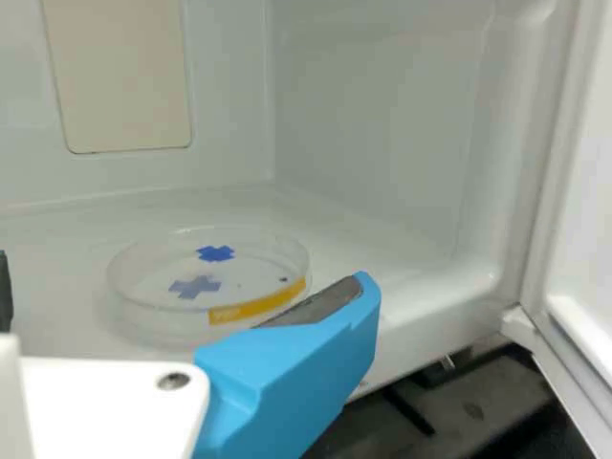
How far from the camera would you say the incubator floor @ (x=56, y=239) is (mm)? Leave out the unit.
310
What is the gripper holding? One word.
Nothing
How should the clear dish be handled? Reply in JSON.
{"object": "clear round dish", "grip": "gently by the sides", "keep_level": true, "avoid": "squeezing hard or tilting"}
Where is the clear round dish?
The clear round dish is on the floor of the white chamber.
